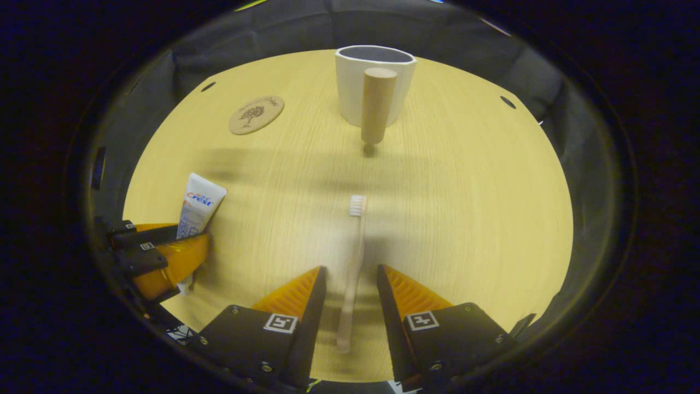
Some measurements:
The cup at column 356, row 82 appears at a camera distance of 12.7 cm.
The depth at the toothbrush at column 351, row 288 is 13.8 cm.
The range from the camera to point column 214, row 125 is 19.9 cm.
